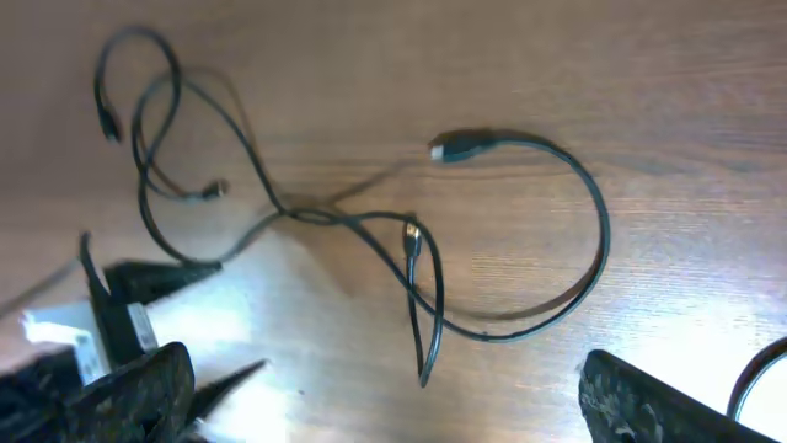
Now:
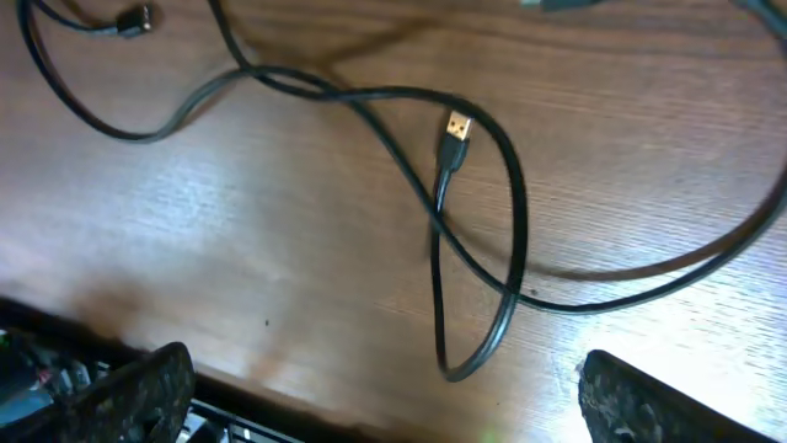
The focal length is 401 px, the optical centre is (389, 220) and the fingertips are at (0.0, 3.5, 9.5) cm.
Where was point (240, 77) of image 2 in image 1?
[278, 217]
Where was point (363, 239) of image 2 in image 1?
[365, 312]
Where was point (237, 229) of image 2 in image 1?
[277, 319]
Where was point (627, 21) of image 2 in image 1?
[494, 162]
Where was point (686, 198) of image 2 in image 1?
[556, 254]
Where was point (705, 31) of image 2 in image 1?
[534, 162]
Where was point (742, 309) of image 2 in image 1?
[615, 322]
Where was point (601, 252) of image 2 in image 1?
[518, 297]
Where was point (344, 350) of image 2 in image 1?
[361, 403]
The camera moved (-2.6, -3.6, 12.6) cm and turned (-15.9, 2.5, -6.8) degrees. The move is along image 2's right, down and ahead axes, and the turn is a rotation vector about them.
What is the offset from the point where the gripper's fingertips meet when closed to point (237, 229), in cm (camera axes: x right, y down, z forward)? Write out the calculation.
In image 1: (277, 319)
Lens distortion: small
Without the rotation = (277, 319) rotated by (15.9, -2.5, 6.8) degrees = (257, 192)
Parallax in y = 192 - 229 = -37 px
Pixels from centre = 192 - 220 = -28 px
Depth = (focal length * move down - pixels from centre * move ahead) / parallax = (401 * (-3.6) - (-28) * 12.6) / (-37) = (-1443.6 - (-352.8)) / (-37) = -1090.8 / (-37) = 29.5 cm
Right of the camera = (x - centre x) * depth / focal length = (237 - 389) * 29.5 / 401 = -11.2 cm
Down from the camera = (y - centre y) * depth / focal length = (229 - 220) * 29.5 / 401 = 0.7 cm
From the fingertips = (right, down, depth) - fingertips = (-11.2, 0.7, 29.5) - (0.0, 3.5, 9.5) = (-11.2, -2.8, 20.0) cm
Would closing now pinch that exact spot? no
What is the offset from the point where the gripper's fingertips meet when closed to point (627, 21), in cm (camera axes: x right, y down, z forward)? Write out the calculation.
In image 1: (494, 162)
Lens distortion: small
Without the rotation = (494, 162) rotated by (15.9, -2.5, 6.8) degrees = (496, 55)
Parallax in x = 496 - 627 = -131 px
Pixels from centre = 496 - 389 = 107 px
Depth = (focal length * move right - pixels from centre * move ahead) / parallax = (401 * (-2.6) - 107 * 12.6) / (-131) = (-1042.6 - 1348.2) / (-131) = -2390.8 / (-131) = 18.3 cm
Right of the camera ~ 11.0 cm
Down from the camera ~ -9.3 cm
From the fingertips = (right, down, depth) - fingertips = (11.0, -9.3, 18.3) - (0.0, 3.5, 9.5) = (11.0, -12.8, 8.8) cm
Would closing now pinch that exact spot? no
